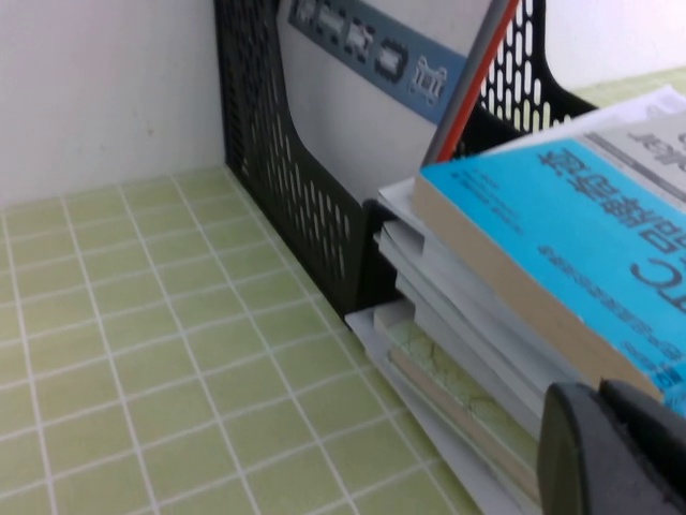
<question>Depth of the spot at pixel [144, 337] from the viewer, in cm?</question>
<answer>45.6 cm</answer>
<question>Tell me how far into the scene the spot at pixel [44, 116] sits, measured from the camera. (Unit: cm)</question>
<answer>54.7 cm</answer>
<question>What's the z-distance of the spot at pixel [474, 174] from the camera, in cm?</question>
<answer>36.0 cm</answer>
